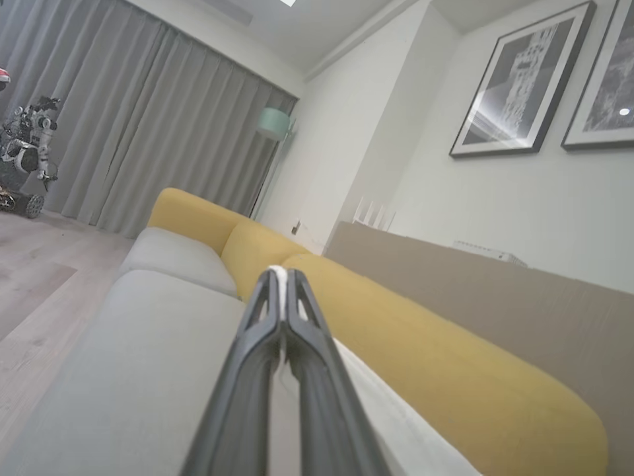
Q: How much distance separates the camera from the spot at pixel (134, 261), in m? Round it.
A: Estimated at 1.36 meters.
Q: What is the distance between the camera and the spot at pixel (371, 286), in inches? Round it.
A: Looks like 40 inches.
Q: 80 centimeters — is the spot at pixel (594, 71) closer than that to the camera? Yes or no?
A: No.
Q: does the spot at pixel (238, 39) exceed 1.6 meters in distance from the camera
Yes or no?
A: Yes.
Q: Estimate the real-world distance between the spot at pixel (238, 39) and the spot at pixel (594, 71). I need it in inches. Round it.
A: Around 121 inches.
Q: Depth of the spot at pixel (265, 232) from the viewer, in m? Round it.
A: I'd estimate 1.97 meters.
